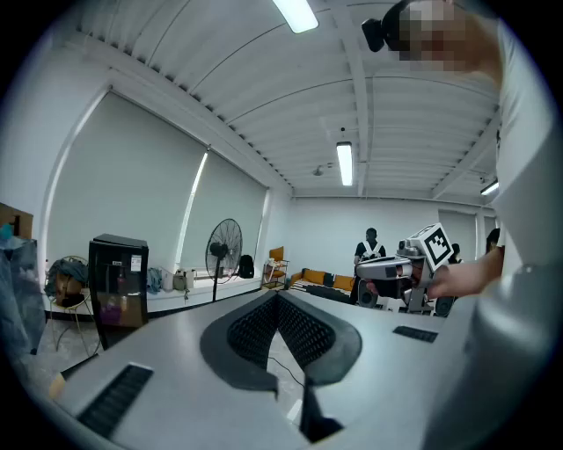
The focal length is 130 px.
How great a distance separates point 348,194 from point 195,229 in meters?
3.494

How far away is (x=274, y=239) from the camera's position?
10.754 feet

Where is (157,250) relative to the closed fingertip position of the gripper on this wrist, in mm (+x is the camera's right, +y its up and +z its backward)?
(-1553, -286, -1243)

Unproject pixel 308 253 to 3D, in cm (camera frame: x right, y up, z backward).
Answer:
(80.3, -79.2, -342.4)

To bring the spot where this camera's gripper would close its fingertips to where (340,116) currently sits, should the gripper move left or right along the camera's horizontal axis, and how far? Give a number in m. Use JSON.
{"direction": "right", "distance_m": 0.787}

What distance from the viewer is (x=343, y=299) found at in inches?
88.66

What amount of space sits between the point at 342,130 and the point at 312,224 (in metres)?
2.435

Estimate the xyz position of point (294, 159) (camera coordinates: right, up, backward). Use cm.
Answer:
(32.3, 128.1, -248.0)

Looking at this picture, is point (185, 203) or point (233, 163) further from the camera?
point (233, 163)

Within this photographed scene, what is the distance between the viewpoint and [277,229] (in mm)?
3404

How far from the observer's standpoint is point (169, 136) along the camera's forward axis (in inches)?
50.25

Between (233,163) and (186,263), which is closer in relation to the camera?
(186,263)

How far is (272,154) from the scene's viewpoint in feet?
7.906

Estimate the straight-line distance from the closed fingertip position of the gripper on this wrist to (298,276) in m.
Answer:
3.290

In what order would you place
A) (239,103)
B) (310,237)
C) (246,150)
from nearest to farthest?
(239,103), (246,150), (310,237)

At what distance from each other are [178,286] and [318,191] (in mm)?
3726

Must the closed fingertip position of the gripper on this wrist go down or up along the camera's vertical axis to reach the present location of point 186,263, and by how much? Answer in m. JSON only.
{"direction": "down", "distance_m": 0.528}

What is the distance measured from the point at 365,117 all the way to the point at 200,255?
2859 mm

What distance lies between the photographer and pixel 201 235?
189.5 centimetres

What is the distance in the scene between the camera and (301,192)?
3.833 metres

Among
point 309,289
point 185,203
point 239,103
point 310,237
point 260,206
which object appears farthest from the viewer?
point 310,237

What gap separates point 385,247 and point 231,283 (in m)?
3.436

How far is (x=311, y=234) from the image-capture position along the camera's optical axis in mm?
3503

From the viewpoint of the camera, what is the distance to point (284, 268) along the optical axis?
3.262m

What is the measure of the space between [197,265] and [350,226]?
3388 millimetres

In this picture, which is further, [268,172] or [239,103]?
[268,172]

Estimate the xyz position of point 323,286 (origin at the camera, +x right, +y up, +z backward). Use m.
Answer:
(1.036, -1.430, -2.791)
